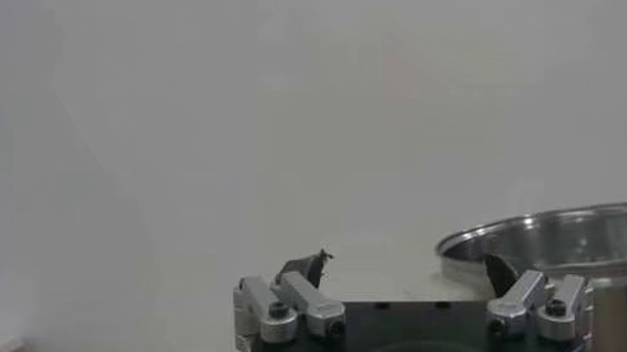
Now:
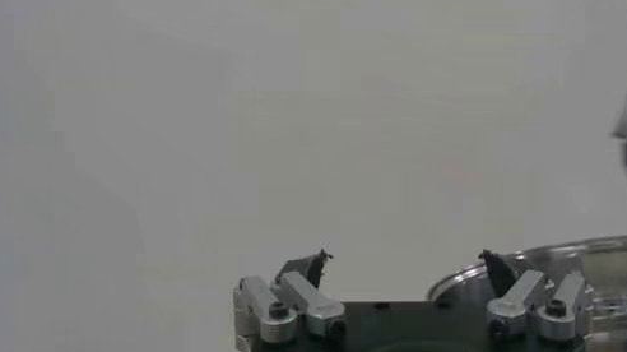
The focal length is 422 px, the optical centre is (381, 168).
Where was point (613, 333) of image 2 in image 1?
[614, 279]
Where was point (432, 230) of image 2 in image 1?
[441, 194]
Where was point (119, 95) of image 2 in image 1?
[138, 49]
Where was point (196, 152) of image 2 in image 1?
[213, 109]
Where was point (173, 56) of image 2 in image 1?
[192, 13]
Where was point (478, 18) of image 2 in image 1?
out of view
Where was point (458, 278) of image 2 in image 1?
[466, 236]
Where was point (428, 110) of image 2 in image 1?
[443, 76]
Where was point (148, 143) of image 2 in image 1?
[166, 98]
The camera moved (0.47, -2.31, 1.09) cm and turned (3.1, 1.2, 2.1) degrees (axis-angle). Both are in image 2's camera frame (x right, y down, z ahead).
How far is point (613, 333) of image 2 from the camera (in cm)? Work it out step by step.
Match in image 1: (614, 279)
Lens distortion: small
Without the rotation = (614, 279) rotated by (-3.1, -1.2, -2.1) degrees = (610, 294)
Parallax in y = 294 - 333 = -39 px
Pixels from centre = 294 - 168 = 126 px
Depth = (focal length * move down - pixels from centre * move ahead) / parallax = (422 * (-2.31) - 126 * 1.09) / (-39) = (-974.82 - 137.34) / (-39) = -1112.16 / (-39) = 28.5 cm
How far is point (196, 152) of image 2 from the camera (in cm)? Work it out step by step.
Match in image 1: (213, 109)
Lens distortion: small
Without the rotation = (213, 109) rotated by (-3.1, -1.2, -2.1) degrees = (202, 138)
Parallax in y = 138 - 152 = -14 px
Pixels from centre = 138 - 168 = -30 px
Depth = (focal length * move down - pixels from centre * move ahead) / parallax = (422 * (-2.31) - (-30) * 1.09) / (-14) = (-974.82 - (-32.7)) / (-14) = -942.12 / (-14) = 67.3 cm
